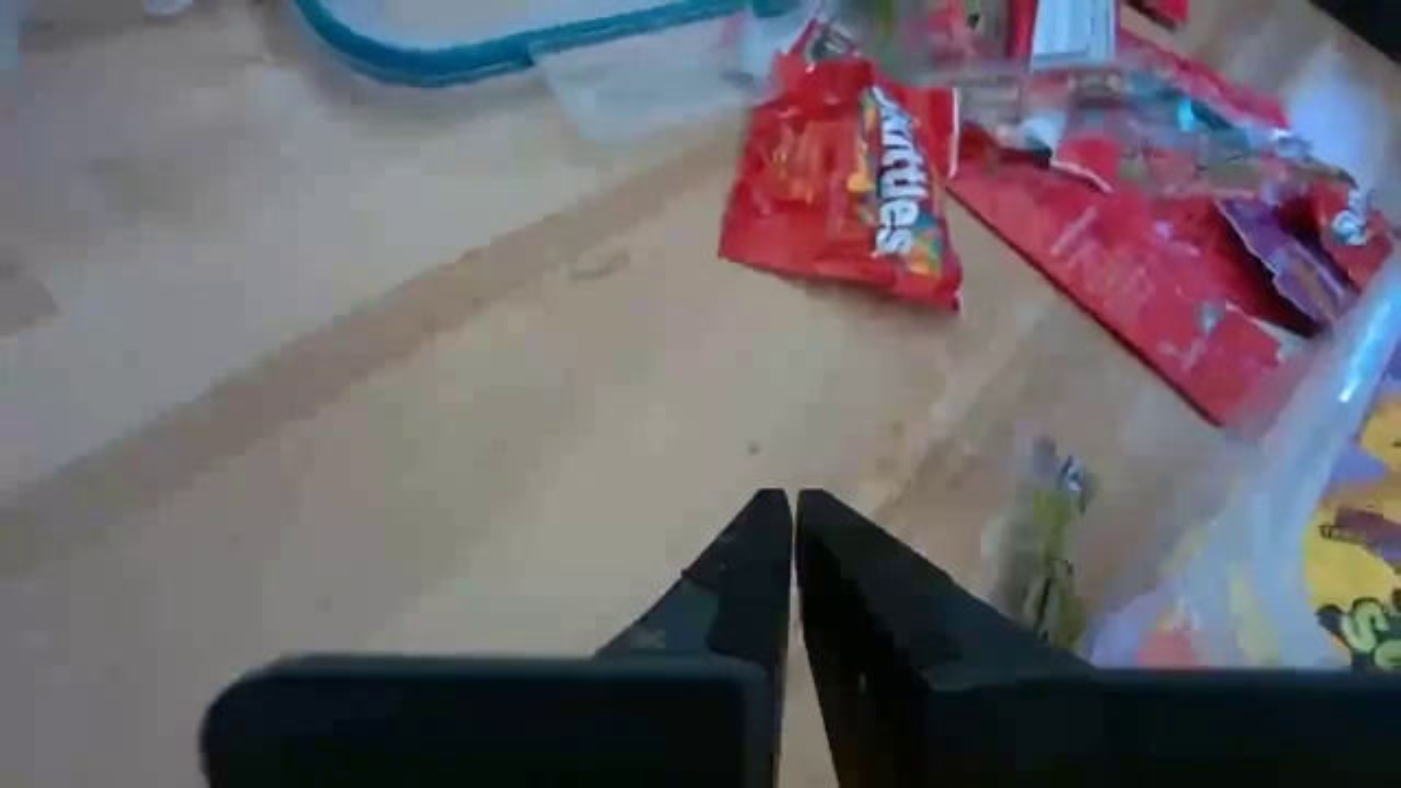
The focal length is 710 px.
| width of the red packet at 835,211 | 6.3 cm. |
